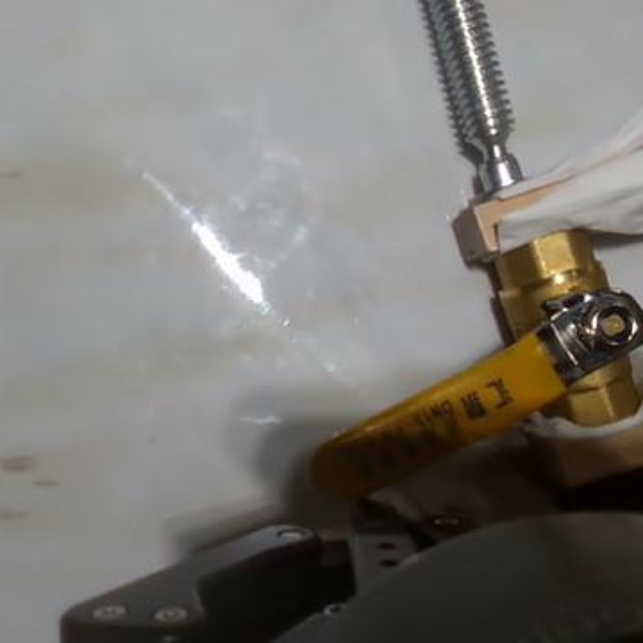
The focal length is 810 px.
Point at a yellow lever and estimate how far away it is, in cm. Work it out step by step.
Position in the image: (599, 329)
Opposite edges: (320, 492), (637, 304)
Span in pixels = sqrt((637 - 320)^2 + (492 - 304)^2) = 369 px
Physical span ≈ 9.6 cm
Depth = focal length * physical span / span in pixels = 810 * 9.6 / 369 = 21.1 cm
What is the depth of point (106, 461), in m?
0.27
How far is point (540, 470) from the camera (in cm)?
25.8
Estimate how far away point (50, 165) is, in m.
0.27
